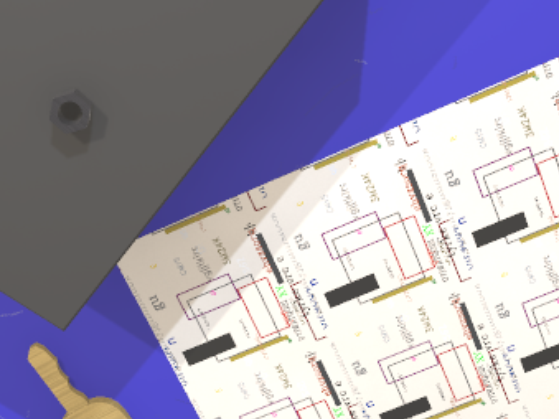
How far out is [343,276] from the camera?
0.277 m

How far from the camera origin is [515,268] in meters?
0.283

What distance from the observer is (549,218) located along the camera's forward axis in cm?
27.7

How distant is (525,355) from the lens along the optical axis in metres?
0.296

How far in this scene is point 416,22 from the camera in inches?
9.74

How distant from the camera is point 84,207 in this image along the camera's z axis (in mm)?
209

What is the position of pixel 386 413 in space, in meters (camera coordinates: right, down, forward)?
(0.038, 0.074, 0.299)

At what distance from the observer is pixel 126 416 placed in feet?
0.936

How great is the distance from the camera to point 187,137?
20.5cm

